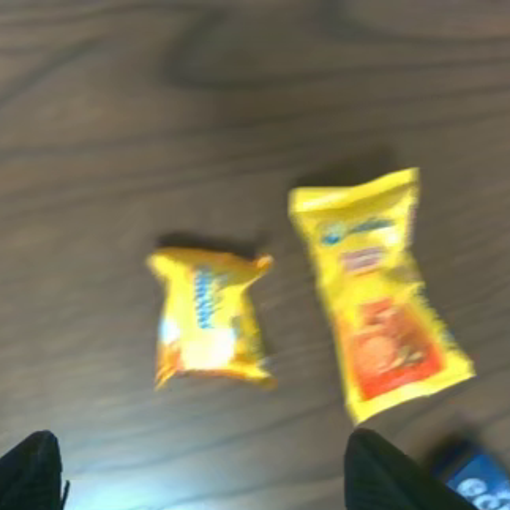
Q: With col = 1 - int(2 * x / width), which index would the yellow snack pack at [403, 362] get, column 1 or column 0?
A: column 0
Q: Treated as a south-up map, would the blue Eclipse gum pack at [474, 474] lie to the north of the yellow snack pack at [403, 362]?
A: yes
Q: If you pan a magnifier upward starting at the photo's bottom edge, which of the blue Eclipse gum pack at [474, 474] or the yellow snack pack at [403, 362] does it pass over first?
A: the blue Eclipse gum pack
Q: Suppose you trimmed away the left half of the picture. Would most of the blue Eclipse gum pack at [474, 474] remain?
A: yes
